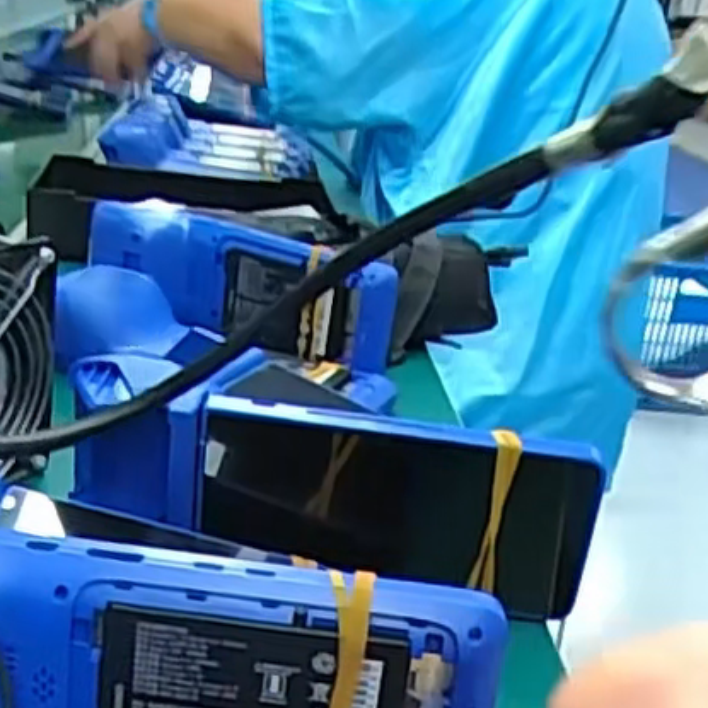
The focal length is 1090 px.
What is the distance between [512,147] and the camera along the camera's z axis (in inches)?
46.45

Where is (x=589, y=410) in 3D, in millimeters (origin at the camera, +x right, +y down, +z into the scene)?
(259, 63, 1206)

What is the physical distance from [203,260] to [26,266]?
0.769ft

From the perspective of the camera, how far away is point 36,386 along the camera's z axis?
19.42 inches

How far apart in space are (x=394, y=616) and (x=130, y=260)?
42.9cm

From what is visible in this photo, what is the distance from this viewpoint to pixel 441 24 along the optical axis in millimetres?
1089

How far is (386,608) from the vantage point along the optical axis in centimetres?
31.3

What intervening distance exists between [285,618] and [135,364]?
17.0 centimetres

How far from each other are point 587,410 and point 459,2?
17.67 inches

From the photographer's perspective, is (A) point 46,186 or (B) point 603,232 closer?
(A) point 46,186

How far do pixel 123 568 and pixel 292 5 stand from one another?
2.750 ft

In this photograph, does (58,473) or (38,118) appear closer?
(58,473)

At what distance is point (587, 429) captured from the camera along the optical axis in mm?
1216

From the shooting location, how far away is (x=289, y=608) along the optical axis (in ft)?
1.030

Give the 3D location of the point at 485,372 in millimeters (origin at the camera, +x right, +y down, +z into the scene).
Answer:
(135, 20, 1124)

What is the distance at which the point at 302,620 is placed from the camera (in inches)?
12.35

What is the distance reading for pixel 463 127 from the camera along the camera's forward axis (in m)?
1.140

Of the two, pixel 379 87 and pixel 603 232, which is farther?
pixel 603 232

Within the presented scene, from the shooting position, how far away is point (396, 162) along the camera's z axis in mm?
1129

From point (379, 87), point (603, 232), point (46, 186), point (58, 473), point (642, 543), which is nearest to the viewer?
point (58, 473)

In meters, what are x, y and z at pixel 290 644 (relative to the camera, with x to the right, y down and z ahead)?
(-0.018, 0.085, 0.312)

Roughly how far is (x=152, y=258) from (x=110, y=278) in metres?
0.043

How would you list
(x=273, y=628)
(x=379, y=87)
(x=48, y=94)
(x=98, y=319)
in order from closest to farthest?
(x=273, y=628)
(x=98, y=319)
(x=379, y=87)
(x=48, y=94)
